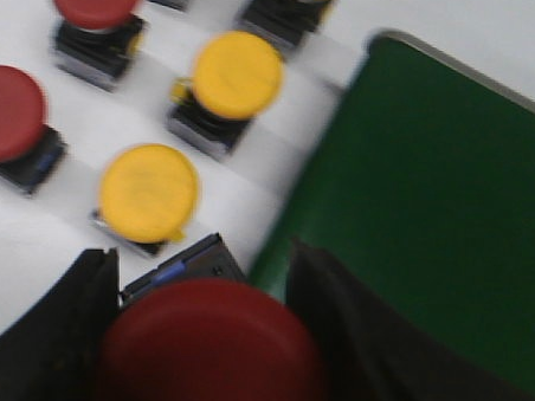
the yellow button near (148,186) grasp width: 3.6 centimetres.
